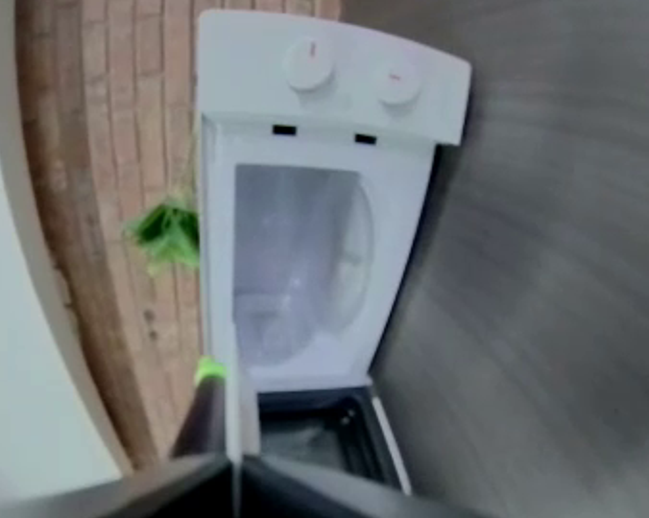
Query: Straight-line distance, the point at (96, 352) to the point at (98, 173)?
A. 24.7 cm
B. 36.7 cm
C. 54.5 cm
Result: C.
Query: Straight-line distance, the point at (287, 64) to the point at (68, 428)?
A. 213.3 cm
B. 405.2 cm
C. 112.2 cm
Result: C.
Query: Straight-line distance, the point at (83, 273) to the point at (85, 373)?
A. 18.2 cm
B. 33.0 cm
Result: B.
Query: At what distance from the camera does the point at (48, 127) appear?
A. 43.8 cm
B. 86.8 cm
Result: A.
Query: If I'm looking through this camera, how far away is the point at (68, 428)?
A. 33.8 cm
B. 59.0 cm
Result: B.
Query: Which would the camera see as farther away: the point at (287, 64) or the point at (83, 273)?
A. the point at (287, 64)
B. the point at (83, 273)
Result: B.
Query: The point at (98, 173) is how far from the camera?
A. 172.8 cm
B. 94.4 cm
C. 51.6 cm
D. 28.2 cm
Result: C.
